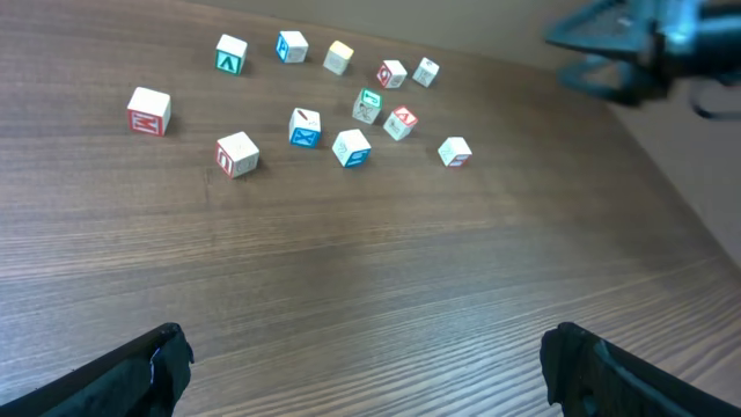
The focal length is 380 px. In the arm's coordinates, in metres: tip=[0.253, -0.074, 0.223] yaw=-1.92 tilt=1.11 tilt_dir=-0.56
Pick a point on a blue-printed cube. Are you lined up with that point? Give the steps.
Blue-printed cube: pixel (305, 127)
Spot straight below the gripper: below the picture
Offset right in the picture ~ 0.006 m
Offset up in the picture ~ 0.290 m
Picture right, in the arm's axes = (cos(yaw), sin(yaw)) = (cos(-1.92), sin(-1.92)) = (-0.342, -0.940)
Picture up, in the arm's axes = (-sin(yaw), cos(yaw)) = (0.940, -0.342)
Move = offset right * picture right + offset up * picture up = 0.006 * (-0.342, -0.940) + 0.290 * (0.940, -0.342) = (0.271, -0.105) m
Goal = tip + move = (0.253, -0.074) + (0.271, -0.105) = (0.524, -0.179) m
Distance to move = sqrt(0.271**2 + (-0.105)**2) = 0.291 m
Lined up (within 0.02 m)? 0.291 >= 0.02, so no
